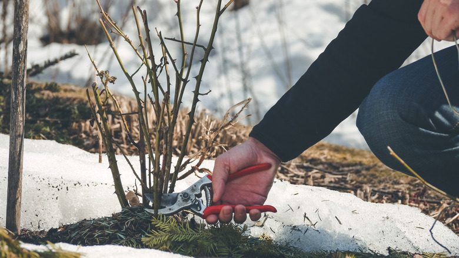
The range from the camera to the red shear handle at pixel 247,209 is 0.851 metres.
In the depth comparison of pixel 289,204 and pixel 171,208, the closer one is pixel 171,208.
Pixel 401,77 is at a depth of 0.972 metres.
